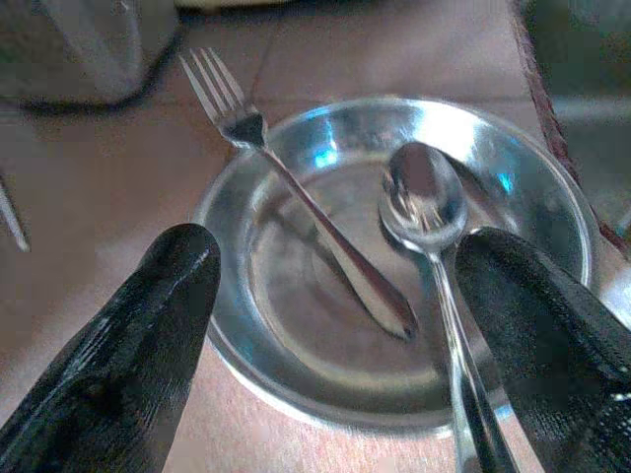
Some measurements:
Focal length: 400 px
Prompt: I'd like the distance from the camera to the spoon located at (x=423, y=207). Report lengths in inches. A rough figure will do.
Response: 7

Prompt: I want the one farther from the camera, the surface at (x=268, y=226) or the surface at (x=586, y=212).
Response: surface at (x=268, y=226)

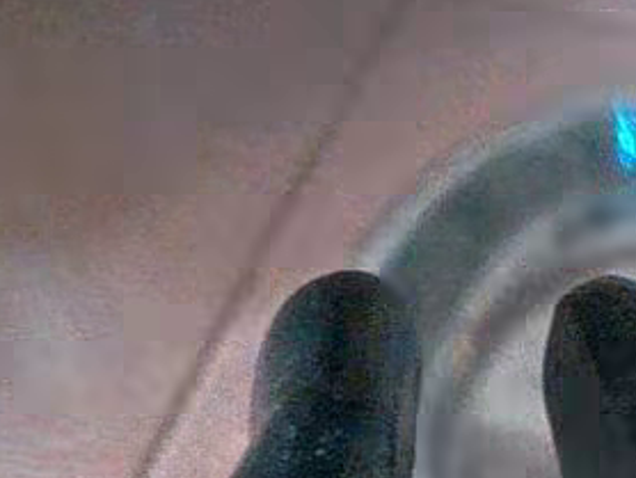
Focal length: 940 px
Prompt: I'd like the distance from the camera to the surface at (x=337, y=51). Report lengths in inches. A rough figure will do.
Response: 10

Prompt: I want the one farther from the camera, the surface at (x=49, y=323) or the surface at (x=309, y=378).
Response: surface at (x=49, y=323)

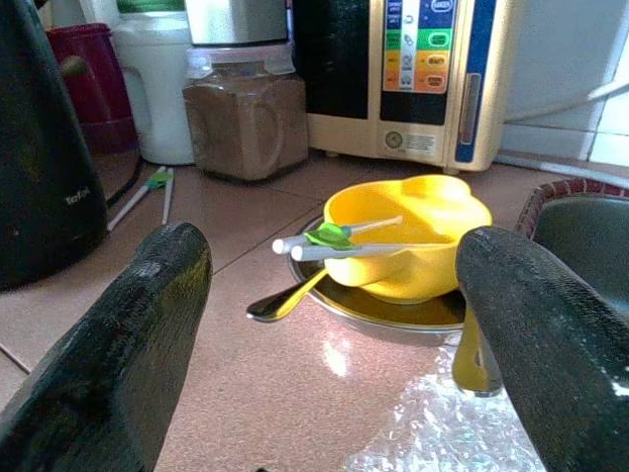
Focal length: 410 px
Prompt: I'd like the distance from the camera to the shallow metal dish located at (x=393, y=312). Report lengths in inches. A rough figure will do.
Response: 10

Prompt: I want the one farther from the camera, the spoon located at (x=283, y=299) or the surface at (x=440, y=118).
Response: surface at (x=440, y=118)

